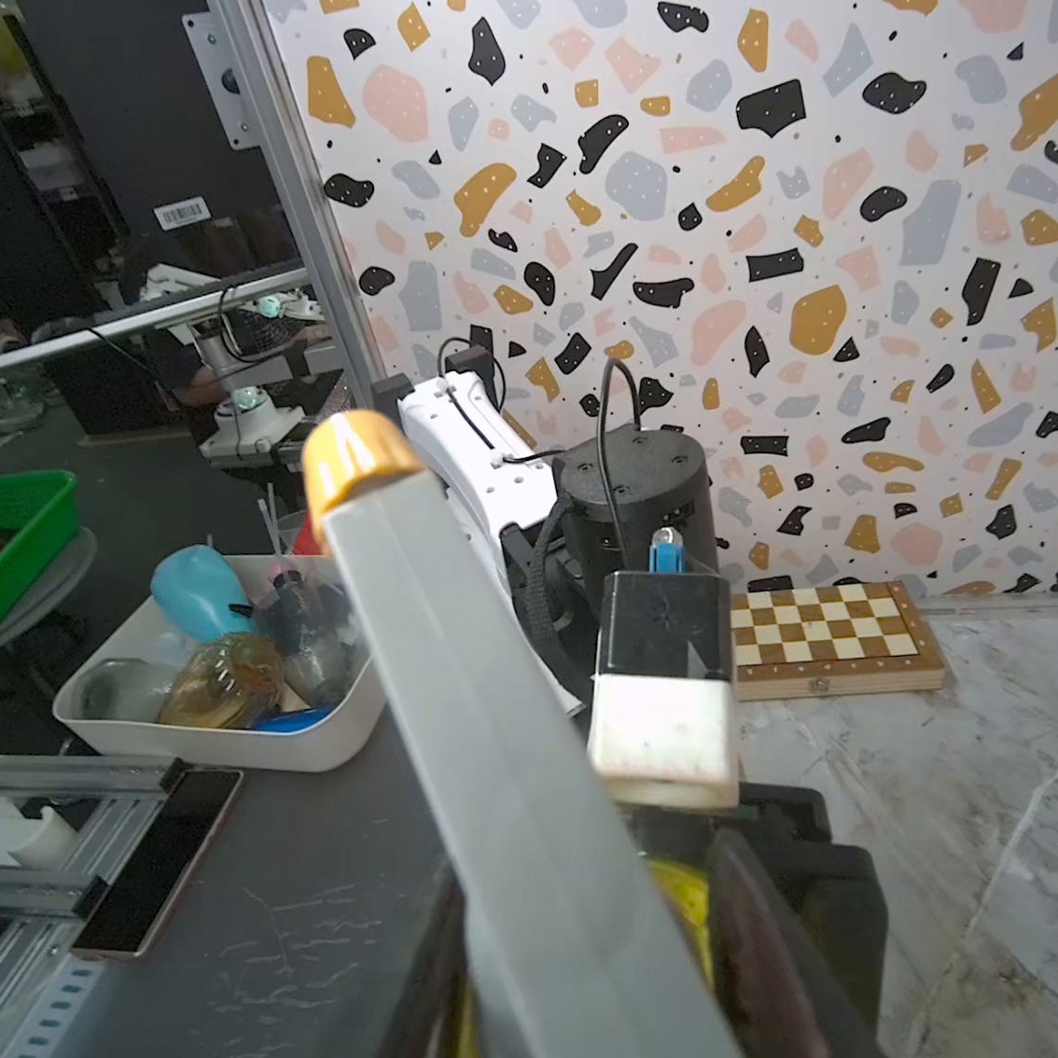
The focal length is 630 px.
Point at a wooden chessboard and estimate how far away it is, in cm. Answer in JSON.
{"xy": [817, 639], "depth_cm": 66.1}
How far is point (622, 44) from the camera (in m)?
0.534
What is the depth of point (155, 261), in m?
0.707
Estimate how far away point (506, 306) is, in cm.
65.9
